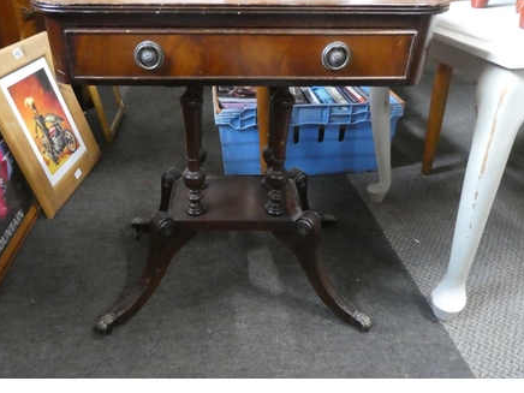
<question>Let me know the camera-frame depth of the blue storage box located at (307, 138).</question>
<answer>1.649 meters</answer>
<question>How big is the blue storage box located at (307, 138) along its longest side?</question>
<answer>0.483 meters</answer>
